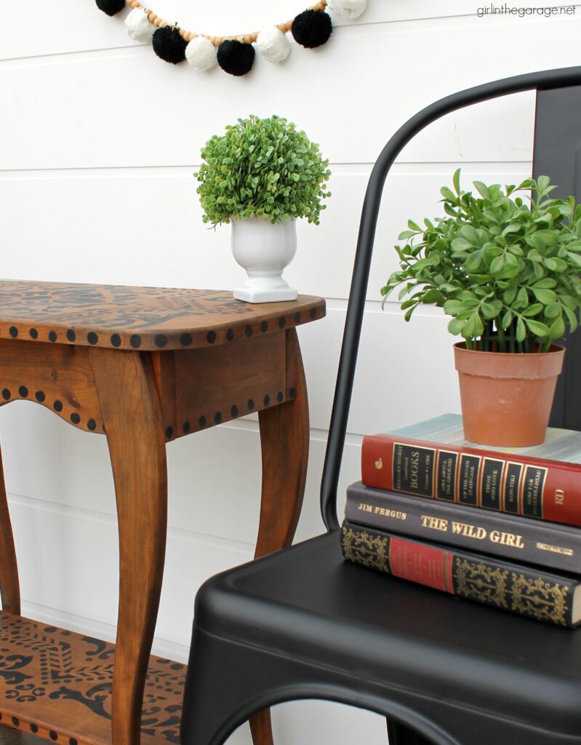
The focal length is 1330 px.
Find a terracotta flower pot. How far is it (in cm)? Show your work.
Pixel: (507, 394)
Opposite edges: (462, 409), (560, 372)
Apparent span = √((560 − 462)² + (409 − 372)²) = 105 px
True span ≈ 10.3 cm
Depth = focal length × true span / apparent span = 1330 × 10.3 / 105 = 130.5 cm
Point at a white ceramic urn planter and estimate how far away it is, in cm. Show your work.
Pixel: (264, 257)
Opposite edges: (260, 217), (267, 302)
Apparent span = √((267 − 260)² + (302 − 217)²) = 85 px
True span ≈ 10.1 cm
Depth = focal length × true span / apparent span = 1330 × 10.1 / 85 = 158.0 cm
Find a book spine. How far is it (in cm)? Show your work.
Pixel: (462, 575)
Opposite edges: (341, 538), (571, 606)
Apparent span = √((571 − 341)² + (606 − 538)²) = 240 px
True span ≈ 22.3 cm
Depth = focal length × true span / apparent span = 1330 × 22.3 / 240 = 123.6 cm
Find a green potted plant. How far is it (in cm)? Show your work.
Pixel: (263, 197)
Opposite edges: (260, 118), (266, 302)
Apparent span = √((266 − 260)² + (302 − 118)²) = 184 px
True span ≈ 21.5 cm
Depth = focal length × true span / apparent span = 1330 × 21.5 / 184 = 155.4 cm
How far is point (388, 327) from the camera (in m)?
1.752
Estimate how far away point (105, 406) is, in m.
1.436
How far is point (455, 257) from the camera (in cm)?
127.8
